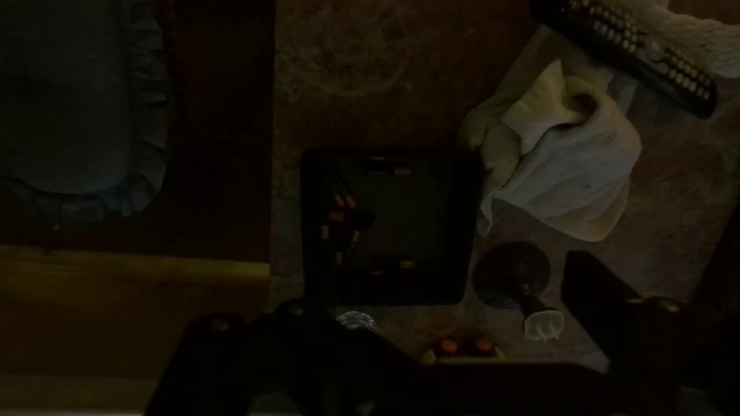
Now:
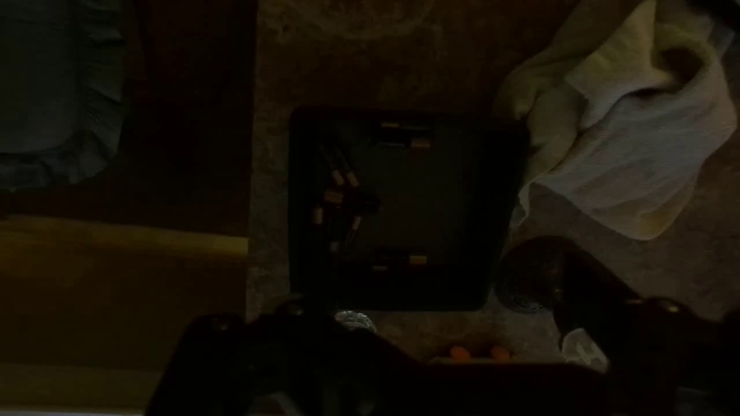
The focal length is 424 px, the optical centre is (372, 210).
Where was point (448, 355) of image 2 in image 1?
[440, 347]
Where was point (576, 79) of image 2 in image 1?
[508, 119]
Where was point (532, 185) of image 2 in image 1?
[493, 200]
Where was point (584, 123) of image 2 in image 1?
[522, 151]
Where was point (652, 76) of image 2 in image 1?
[564, 115]
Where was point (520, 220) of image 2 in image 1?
[487, 228]
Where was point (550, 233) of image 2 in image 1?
[515, 239]
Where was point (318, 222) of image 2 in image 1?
[325, 236]
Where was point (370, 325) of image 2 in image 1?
[372, 324]
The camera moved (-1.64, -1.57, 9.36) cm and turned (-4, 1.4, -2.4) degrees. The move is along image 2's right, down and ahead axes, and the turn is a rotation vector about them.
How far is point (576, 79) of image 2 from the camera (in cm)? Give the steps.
In image 1: (508, 119)
Lens distortion: small
Without the rotation = (508, 119) rotated by (4, -1.4, 2.4) degrees = (503, 94)
Disparity in x = 503 - 576 = -73 px
Pixels from centre = 503 - 372 = 131 px
Depth = (focal length · move right - pixels from centre · move ahead) / disparity = (424 · (-1.64) - 131 · 9.36) / (-73) = (-695.36 - 1226.16) / (-73) = -1921.52 / (-73) = 26.3 cm
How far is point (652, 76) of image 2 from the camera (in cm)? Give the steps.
In image 1: (564, 115)
Lens distortion: small
Without the rotation = (564, 115) rotated by (4, -1.4, 2.4) degrees = (559, 93)
Disparity in x = 559 - 652 = -93 px
Pixels from centre = 559 - 372 = 187 px
Depth = (focal length · move right - pixels from centre · move ahead) / disparity = (424 · (-1.64) - 187 · 9.36) / (-93) = (-695.36 - 1750.32) / (-93) = -2445.68 / (-93) = 26.3 cm
